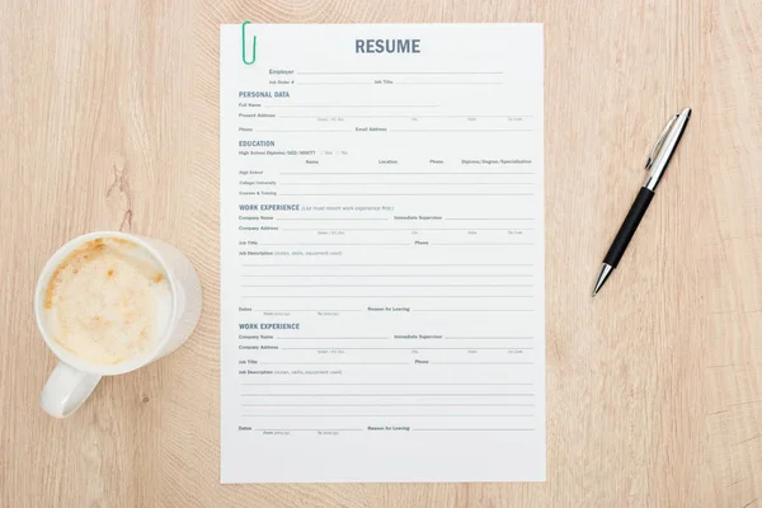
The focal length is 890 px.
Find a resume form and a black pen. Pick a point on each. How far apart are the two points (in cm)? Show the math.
Resume form: at (384, 255), depth ≈ 58.3 cm
Black pen: at (644, 193), depth ≈ 57.6 cm
Offset in the image plane ≈ 17.4 cm
Depth offset = 58.3 − 57.6 = 0.7 cm
Total distance = √(offset in the image plane² + depth offset²) = √(17.4² + 0.7²) = 17.4 cm
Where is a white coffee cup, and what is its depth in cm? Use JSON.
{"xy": [89, 374], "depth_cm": 53.4}
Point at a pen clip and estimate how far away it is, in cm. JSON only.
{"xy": [661, 141], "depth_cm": 58.2}
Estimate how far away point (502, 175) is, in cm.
58.3
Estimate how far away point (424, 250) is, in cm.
58.2
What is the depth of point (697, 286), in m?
0.583
